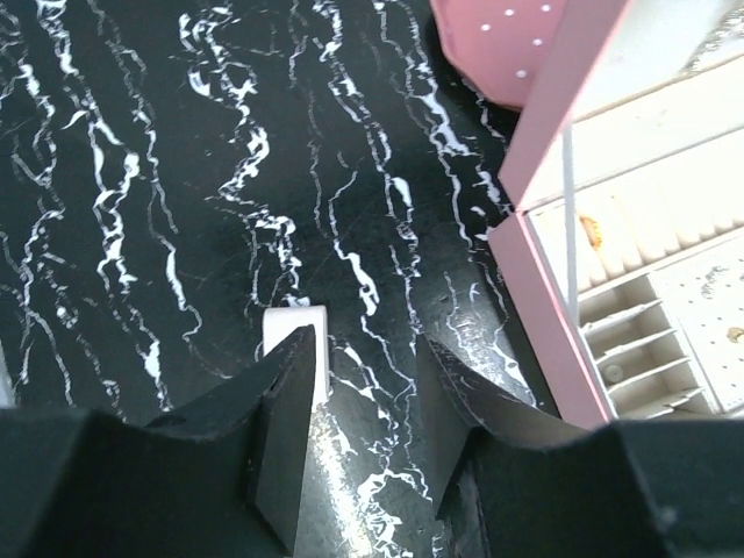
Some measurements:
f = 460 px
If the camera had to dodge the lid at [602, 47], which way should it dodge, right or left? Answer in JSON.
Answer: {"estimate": "left"}
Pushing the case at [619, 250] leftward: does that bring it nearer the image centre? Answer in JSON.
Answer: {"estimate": "yes"}
